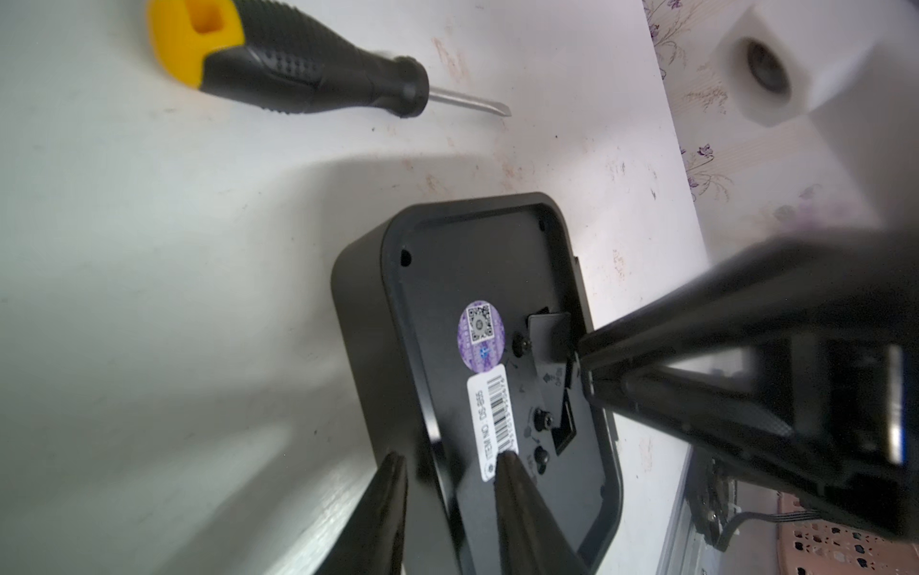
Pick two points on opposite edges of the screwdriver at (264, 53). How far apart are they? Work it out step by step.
Physical size ≈ 12.9 cm
Endpoints: (148, 22), (470, 108)
Apparent size = √((470 - 148)² + (108 - 22)²) = 333 px
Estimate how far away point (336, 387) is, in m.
0.112
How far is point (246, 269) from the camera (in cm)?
9.7
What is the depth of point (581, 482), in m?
0.133
